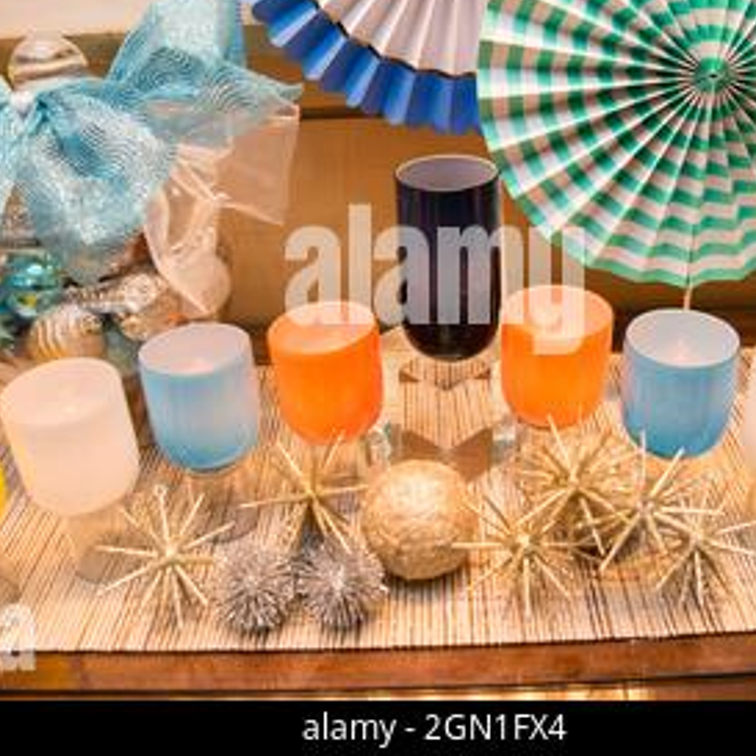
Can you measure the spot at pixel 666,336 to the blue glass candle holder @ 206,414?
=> 29.0 cm
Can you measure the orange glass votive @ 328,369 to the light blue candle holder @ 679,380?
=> 21.1 cm
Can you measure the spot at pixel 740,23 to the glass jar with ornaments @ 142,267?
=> 41.1 cm
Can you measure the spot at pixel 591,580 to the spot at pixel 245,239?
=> 42.6 cm
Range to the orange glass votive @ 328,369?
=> 93.2 cm
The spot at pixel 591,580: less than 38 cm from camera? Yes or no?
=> no
